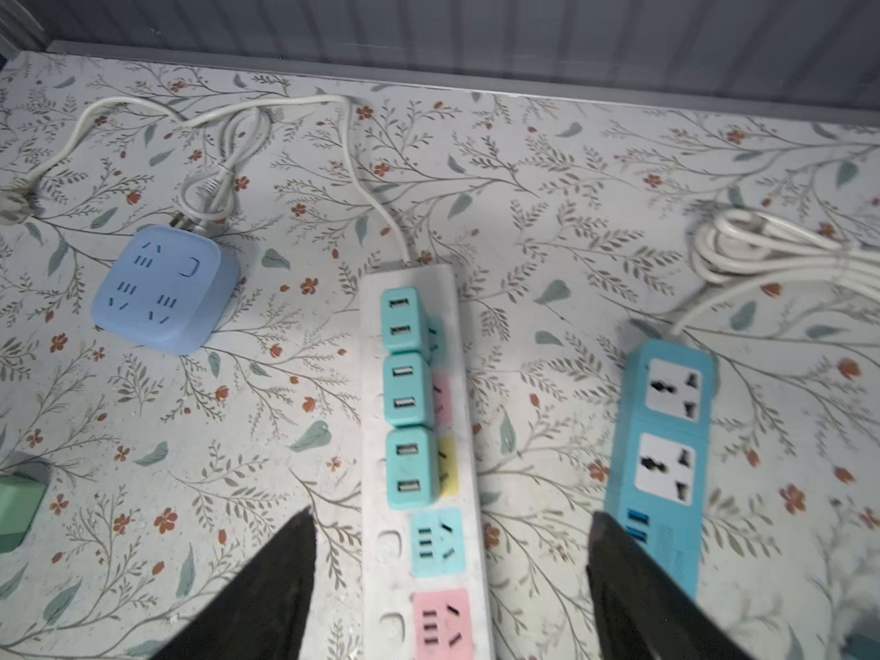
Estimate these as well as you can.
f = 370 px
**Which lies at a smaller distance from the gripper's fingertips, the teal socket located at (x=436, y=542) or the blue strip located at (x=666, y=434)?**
The teal socket.

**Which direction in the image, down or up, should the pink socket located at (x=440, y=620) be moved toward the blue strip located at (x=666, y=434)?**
Up.

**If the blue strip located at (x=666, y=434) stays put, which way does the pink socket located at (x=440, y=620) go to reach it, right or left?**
Right.

